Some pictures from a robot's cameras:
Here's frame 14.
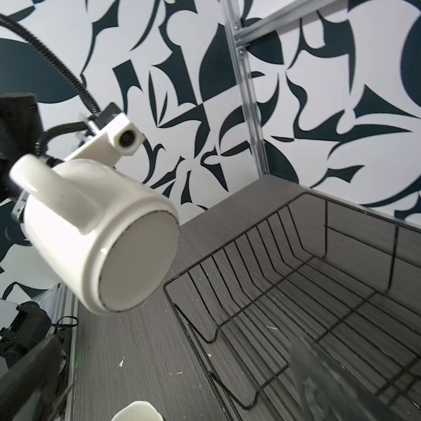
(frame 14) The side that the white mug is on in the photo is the left.
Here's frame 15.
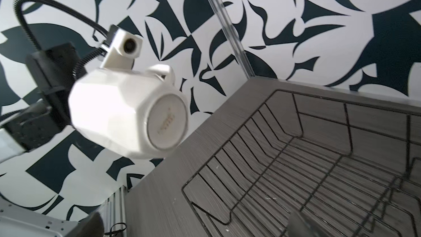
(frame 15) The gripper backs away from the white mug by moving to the right.
